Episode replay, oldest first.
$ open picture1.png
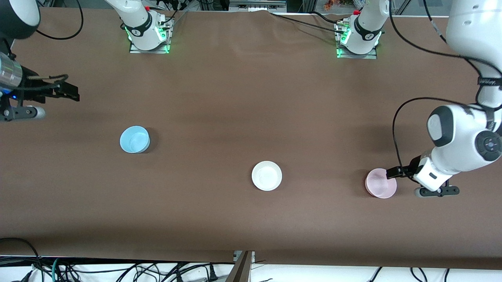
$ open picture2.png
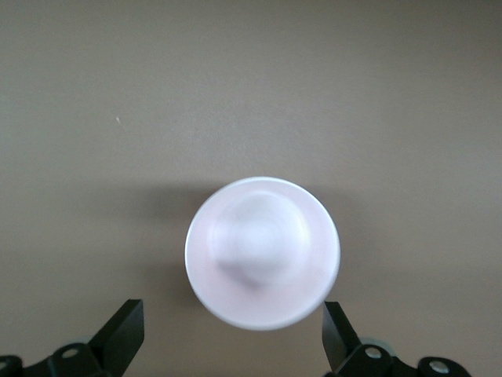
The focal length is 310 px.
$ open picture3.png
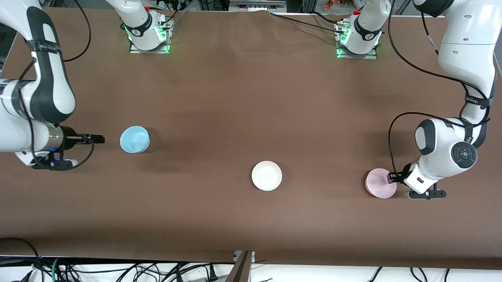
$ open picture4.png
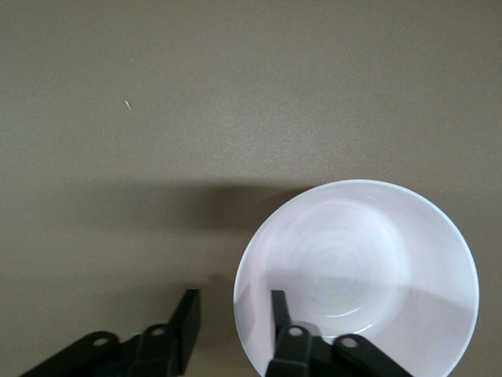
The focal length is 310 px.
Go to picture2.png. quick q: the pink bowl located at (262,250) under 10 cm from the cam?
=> Nope
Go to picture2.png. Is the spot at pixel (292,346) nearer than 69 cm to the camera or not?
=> Yep
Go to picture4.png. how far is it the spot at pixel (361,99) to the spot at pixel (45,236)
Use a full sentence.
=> The real-world distance between the spot at pixel (361,99) and the spot at pixel (45,236) is approximately 20.5 cm.
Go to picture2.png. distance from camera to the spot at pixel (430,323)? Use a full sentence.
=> The camera is separated from the spot at pixel (430,323) by 29.5 cm.
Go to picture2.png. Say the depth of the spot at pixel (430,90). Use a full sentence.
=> The camera is separated from the spot at pixel (430,90) by 27.3 cm.
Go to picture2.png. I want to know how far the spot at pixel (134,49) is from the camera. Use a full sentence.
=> The spot at pixel (134,49) sits 25.7 cm from the camera.
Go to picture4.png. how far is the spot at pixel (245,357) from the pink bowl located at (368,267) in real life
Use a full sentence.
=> Measured in 3D, the distance from the pink bowl located at (368,267) to the spot at pixel (245,357) is 9.6 cm.
